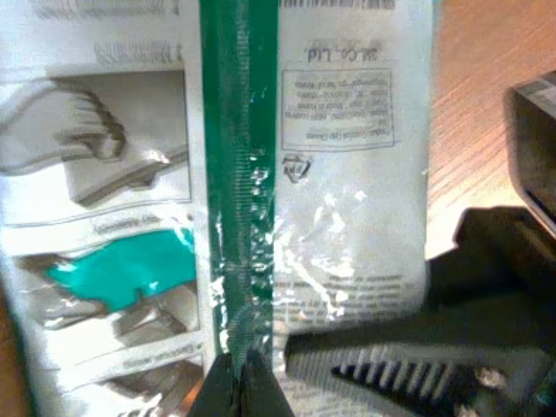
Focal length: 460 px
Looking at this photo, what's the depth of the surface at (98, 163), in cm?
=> 11.9
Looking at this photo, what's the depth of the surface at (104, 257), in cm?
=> 12.8
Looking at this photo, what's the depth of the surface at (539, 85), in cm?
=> 13.8
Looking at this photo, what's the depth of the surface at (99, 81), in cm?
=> 11.6
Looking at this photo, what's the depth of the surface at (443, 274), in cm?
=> 16.2
